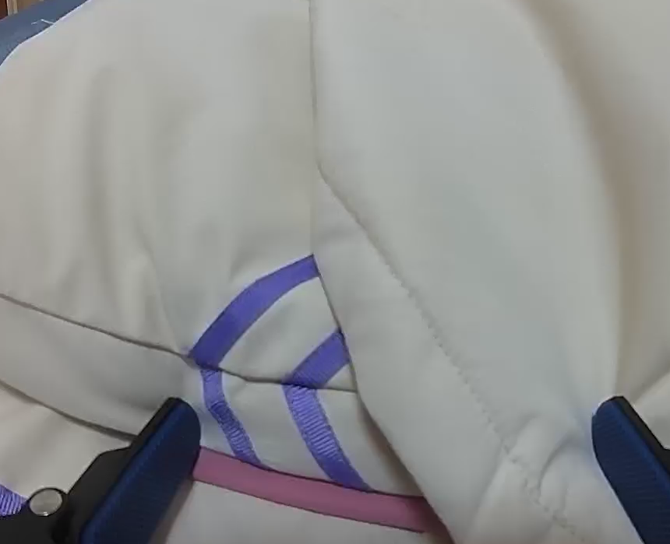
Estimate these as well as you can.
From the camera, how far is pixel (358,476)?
94 millimeters.
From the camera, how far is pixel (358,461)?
94 millimeters.
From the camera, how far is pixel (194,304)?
97 millimeters.
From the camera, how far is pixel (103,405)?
100 millimeters.
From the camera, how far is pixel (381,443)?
94 millimeters.
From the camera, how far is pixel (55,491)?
70 millimeters.
